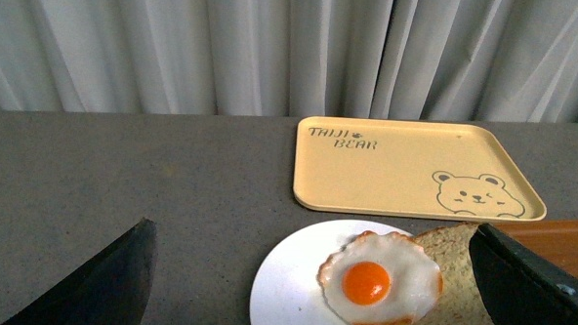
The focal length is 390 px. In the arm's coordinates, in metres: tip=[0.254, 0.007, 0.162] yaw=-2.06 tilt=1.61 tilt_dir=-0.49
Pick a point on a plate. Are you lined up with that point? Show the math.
Plate: at (296, 312)
Spot straight below the gripper: below the picture
Offset right in the picture ≈ 0.017 m
Offset up in the picture ≈ 0.164 m
Picture right, in the arm's axes = (cos(yaw), sin(yaw)) = (cos(-2.06), sin(-2.06)) = (-0.470, -0.883)
Picture up, in the arm's axes = (-sin(yaw), cos(yaw)) = (0.883, -0.470)
Move = offset right × picture right + offset up × picture up = 0.017 × (-0.470, -0.883) + 0.164 × (0.883, -0.470) = (0.137, -0.092) m
Target = tip + move = (0.254, 0.007) + (0.137, -0.092) = (0.391, -0.085) m
Length of the move = √(0.137² + (-0.092)²) = 0.165 m
Lined up (within 0.02 m)? 0.165 ≥ 0.02, so no
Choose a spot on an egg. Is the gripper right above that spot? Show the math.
Egg: at (379, 281)
Spot straight below the gripper: below the picture
Offset right in the picture ≈ 0.084 m
Offset up in the picture ≈ 0.161 m
Picture right, in the arm's axes = (cos(yaw), sin(yaw)) = (cos(-2.06), sin(-2.06)) = (-0.470, -0.883)
Picture up, in the arm's axes = (-sin(yaw), cos(yaw)) = (0.883, -0.470)
Move = offset right × picture right + offset up × picture up = 0.084 × (-0.470, -0.883) + 0.161 × (0.883, -0.470) = (0.103, -0.150) m
Target = tip + move = (0.254, 0.007) + (0.103, -0.150) = (0.357, -0.143) m
Length of the move = √(0.103² + (-0.150)²) = 0.182 m
Lined up (within 0.02 m)? 0.182 ≥ 0.02, so no
